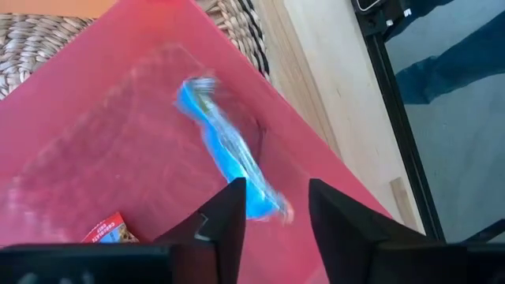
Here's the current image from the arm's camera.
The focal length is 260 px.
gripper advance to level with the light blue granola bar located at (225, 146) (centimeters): 7
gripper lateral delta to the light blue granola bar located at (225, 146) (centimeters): left: 3
